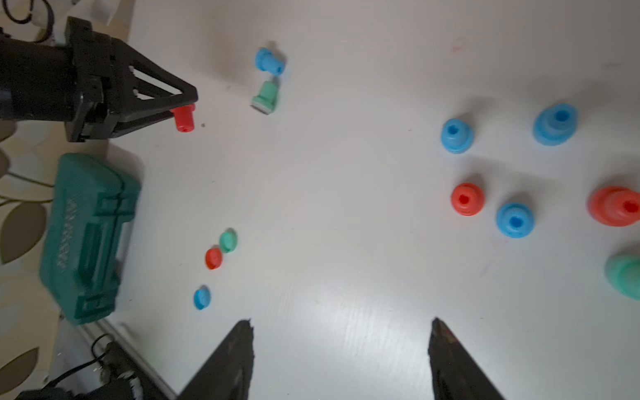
1. ok so the spot at x=207, y=46 and the spot at x=424, y=325, which one is further away from the camera in this shot
Reply in plain English.
Comparing the spot at x=207, y=46 with the spot at x=424, y=325, the object at greater depth is the spot at x=207, y=46.
2. Check if the spot at x=304, y=203 is closer to camera than the spot at x=500, y=121. Write 1 for yes and 0 for no.
0
3. Determine whether the spot at x=191, y=383 or the spot at x=74, y=240 is closer to the camera. Reply in plain English.
Of the spot at x=191, y=383 and the spot at x=74, y=240, the lower depth value goes to the spot at x=191, y=383.
